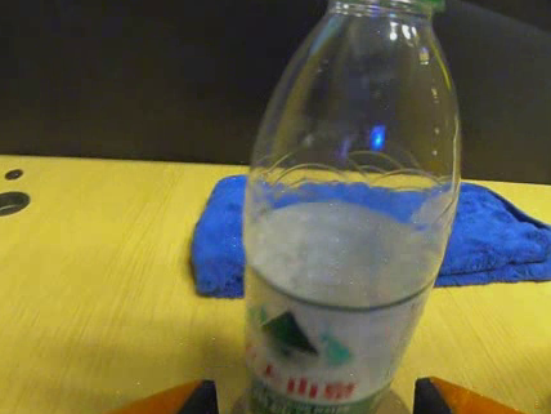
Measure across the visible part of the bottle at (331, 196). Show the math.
Physical size ≈ 5.5 cm
Opposite edges: (247, 184), (453, 214)
Size in the image = √((453 - 247)² + (214 - 184)²) = 208 px
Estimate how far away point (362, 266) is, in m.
0.101
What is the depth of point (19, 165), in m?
0.397
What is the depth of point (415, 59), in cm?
9.1
